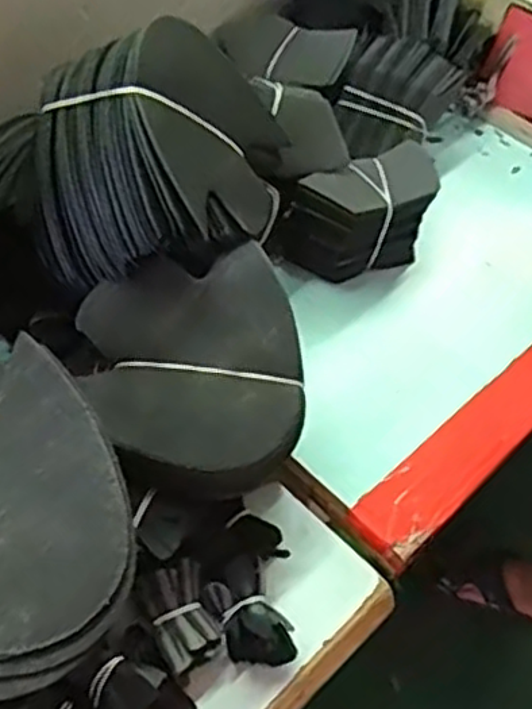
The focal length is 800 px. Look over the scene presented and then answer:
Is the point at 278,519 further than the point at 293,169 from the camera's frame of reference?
No

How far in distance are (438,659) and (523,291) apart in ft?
2.670

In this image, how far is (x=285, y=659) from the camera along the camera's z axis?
1.995 ft

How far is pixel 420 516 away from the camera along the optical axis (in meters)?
0.689

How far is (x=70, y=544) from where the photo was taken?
0.437 m

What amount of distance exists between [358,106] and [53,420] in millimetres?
566

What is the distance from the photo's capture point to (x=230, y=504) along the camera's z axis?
0.651 m

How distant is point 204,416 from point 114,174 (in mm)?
191

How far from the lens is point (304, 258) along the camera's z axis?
815 millimetres

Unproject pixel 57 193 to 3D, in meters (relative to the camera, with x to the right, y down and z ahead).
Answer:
(-0.162, -0.124, 0.606)

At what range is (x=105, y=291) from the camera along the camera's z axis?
0.610 meters

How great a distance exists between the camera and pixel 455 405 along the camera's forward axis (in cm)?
76.7

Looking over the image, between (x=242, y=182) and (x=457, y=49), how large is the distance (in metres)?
0.409

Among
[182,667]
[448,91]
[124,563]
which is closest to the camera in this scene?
[124,563]

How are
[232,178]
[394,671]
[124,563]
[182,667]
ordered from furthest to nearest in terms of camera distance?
[394,671] → [232,178] → [182,667] → [124,563]

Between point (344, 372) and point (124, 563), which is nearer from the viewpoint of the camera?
point (124, 563)

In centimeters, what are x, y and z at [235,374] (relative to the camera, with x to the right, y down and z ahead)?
(-2.4, 1.5, 59.4)

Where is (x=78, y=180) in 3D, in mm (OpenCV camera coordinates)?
(-142, -132, 594)

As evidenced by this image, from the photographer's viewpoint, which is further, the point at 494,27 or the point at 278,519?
the point at 494,27

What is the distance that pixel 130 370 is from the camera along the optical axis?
1.942 feet

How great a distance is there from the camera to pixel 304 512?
27.35 inches

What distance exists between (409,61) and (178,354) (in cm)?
46.8

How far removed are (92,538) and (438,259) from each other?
546 millimetres
